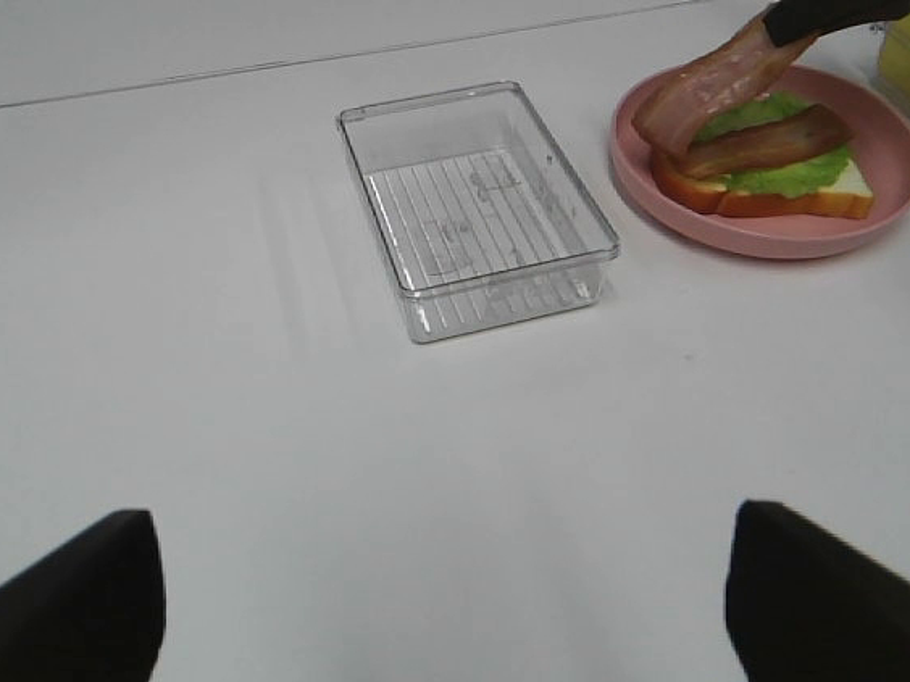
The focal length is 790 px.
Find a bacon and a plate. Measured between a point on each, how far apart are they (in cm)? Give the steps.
Bacon: at (731, 73), depth ≈ 49.9 cm
Plate: at (886, 145), depth ≈ 56.3 cm
Offset in the image plane ≈ 13.4 cm
Depth offset = 56.3 - 49.9 = 6.4 cm
Distance = sqrt(offset in the image plane^2 + depth offset^2) = sqrt(13.4^2 + 6.4^2) = 14.8 cm
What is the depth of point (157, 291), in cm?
50.6
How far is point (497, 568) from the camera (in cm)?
38.1
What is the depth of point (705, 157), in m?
0.537
